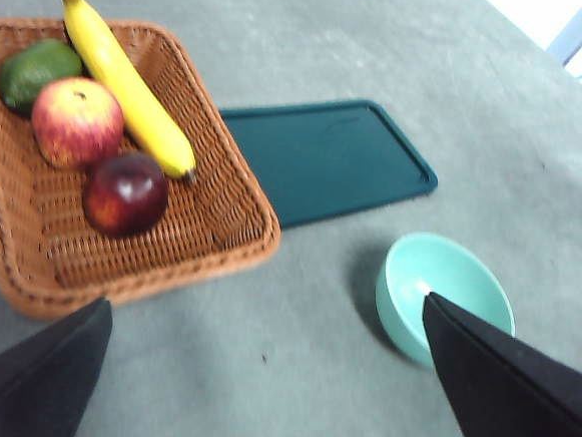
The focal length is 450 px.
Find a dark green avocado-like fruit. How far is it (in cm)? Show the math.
Location: (37, 69)
Opposite edges: (2, 98), (69, 47)
Apparent span = √((69 - 2)² + (98 - 47)²) = 84 px
True span ≈ 7.3 cm
Distance from the camera = focal length × true span / apparent span = 450 × 7.3 / 84 = 39.1 cm
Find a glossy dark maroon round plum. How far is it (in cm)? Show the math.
Location: (126, 194)
Opposite edges: (83, 194), (167, 194)
Apparent span = 167 - 83 = 84 px
True span ≈ 6.2 cm
Distance from the camera = focal length × true span / apparent span = 450 × 6.2 / 84 = 33.2 cm
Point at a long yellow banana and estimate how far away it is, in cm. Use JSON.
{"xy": [123, 81], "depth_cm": 41.3}
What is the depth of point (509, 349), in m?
0.090
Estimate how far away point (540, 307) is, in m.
0.492
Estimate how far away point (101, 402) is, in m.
0.302
